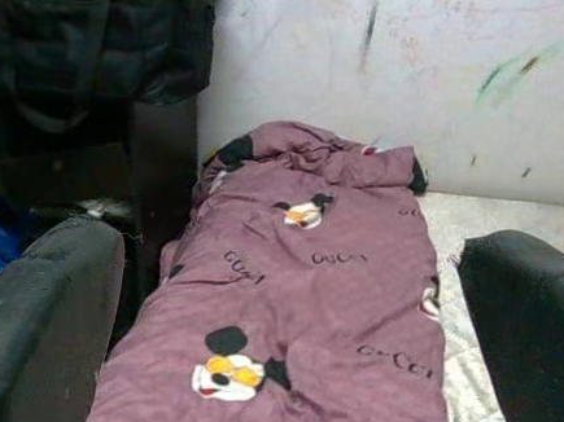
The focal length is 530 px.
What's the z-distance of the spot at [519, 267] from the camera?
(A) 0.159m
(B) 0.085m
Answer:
B
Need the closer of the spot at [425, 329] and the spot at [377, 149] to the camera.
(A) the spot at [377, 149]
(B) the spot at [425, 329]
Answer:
B
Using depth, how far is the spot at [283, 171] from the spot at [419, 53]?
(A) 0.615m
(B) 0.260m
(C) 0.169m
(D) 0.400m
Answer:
D
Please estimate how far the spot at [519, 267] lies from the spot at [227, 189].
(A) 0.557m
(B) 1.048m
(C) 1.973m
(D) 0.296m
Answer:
B
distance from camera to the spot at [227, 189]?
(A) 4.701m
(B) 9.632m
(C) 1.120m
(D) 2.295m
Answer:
C
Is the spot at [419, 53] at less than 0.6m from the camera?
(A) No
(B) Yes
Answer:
A
